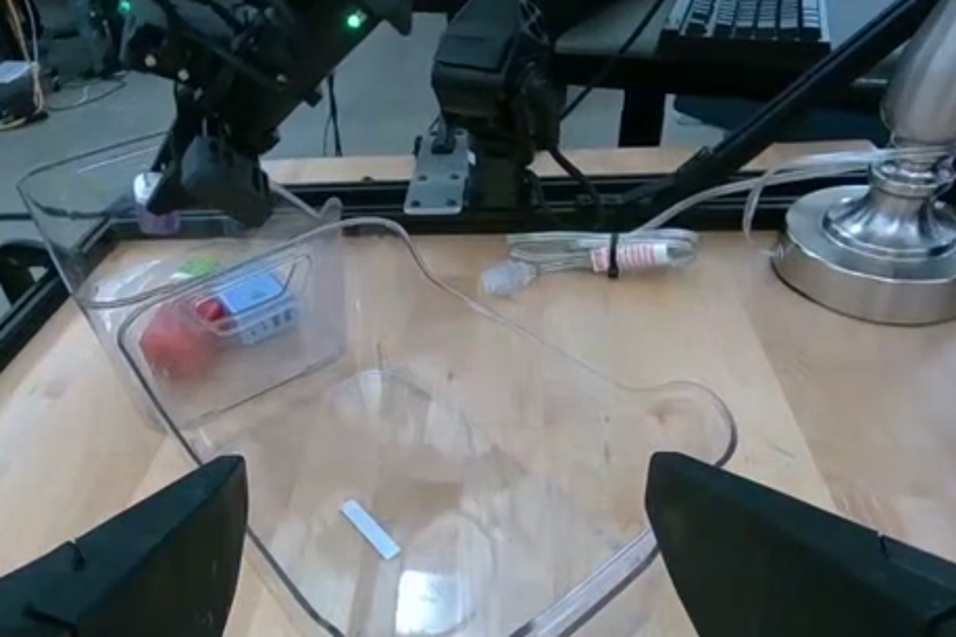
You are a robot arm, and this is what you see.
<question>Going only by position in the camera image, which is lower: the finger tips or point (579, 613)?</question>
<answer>Point (579, 613)</answer>
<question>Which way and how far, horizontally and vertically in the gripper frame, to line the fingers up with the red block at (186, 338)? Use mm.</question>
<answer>Left: 137 millimeters, down: 80 millimeters</answer>
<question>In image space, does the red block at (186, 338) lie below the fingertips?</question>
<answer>No</answer>
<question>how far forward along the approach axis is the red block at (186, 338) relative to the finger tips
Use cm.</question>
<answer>31.3 centimeters</answer>
